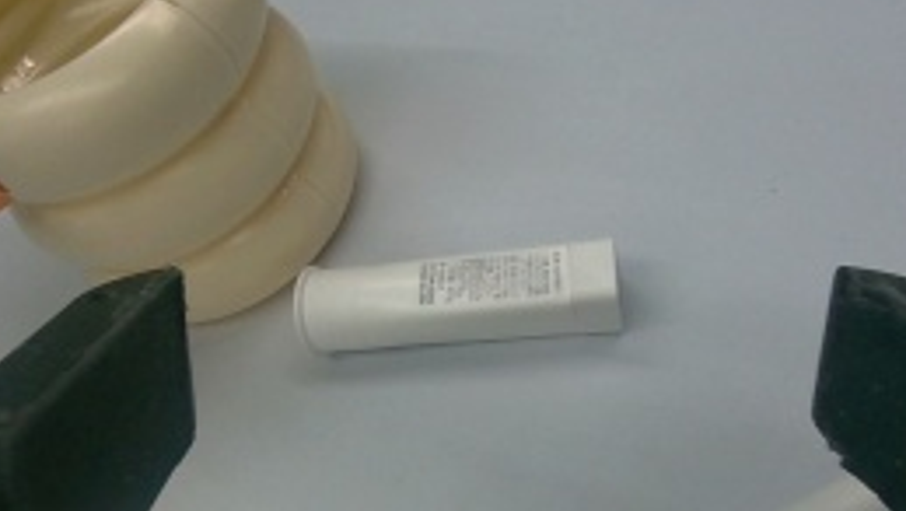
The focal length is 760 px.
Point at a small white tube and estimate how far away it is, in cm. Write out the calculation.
Location: (533, 292)
Edge pixels: (294, 309), (619, 284)
Size in pixels = √((619 - 294)² + (309 - 284)²) = 326 px
Actual size ≈ 8.8 cm
Depth = focal length · actual size / size in pixels = 760 · 8.8 / 326 = 20.5 cm
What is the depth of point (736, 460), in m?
0.175
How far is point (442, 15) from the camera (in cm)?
30.8
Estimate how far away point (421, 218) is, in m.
0.249
